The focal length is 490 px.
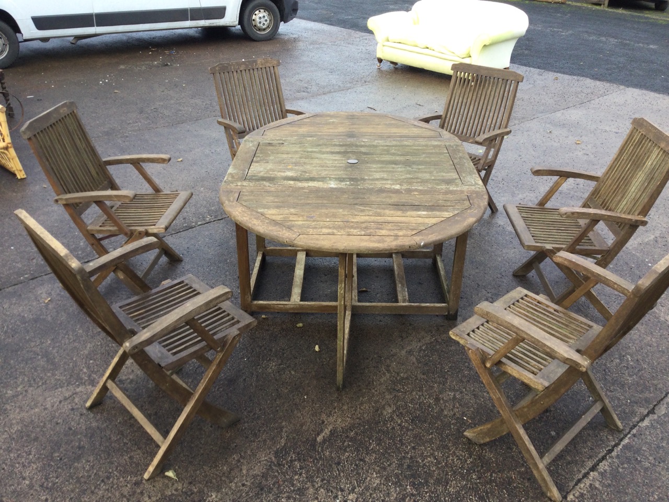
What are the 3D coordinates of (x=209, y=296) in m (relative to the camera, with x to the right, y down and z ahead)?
(-0.53, 0.19, 2.10)

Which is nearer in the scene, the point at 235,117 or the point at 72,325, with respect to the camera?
the point at 72,325

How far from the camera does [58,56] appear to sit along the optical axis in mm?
8438

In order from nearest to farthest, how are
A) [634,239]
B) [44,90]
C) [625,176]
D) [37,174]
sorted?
[625,176]
[634,239]
[37,174]
[44,90]

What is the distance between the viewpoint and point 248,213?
2475mm

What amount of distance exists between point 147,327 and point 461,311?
78.2 inches

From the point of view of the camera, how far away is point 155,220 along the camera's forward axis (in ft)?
10.3

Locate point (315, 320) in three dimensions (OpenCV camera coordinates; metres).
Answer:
(-0.12, 0.45, 3.17)

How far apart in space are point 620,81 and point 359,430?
8124 millimetres

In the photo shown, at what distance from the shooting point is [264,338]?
3.00 m

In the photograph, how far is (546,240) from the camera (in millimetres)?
3057

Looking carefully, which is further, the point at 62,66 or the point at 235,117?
the point at 62,66

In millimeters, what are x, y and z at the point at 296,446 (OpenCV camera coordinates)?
(-184, 937, 2375)

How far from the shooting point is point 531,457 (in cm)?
216

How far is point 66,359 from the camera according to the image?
9.27 feet

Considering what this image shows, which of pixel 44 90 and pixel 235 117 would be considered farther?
pixel 44 90

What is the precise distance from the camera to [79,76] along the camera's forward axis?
7.50 metres

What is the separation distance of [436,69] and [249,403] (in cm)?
653

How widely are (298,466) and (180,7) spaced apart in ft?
26.9

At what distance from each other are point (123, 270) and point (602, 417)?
8.59ft

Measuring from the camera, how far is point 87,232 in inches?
119

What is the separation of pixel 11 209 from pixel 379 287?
3.21 meters

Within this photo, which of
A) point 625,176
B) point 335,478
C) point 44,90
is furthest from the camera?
point 44,90
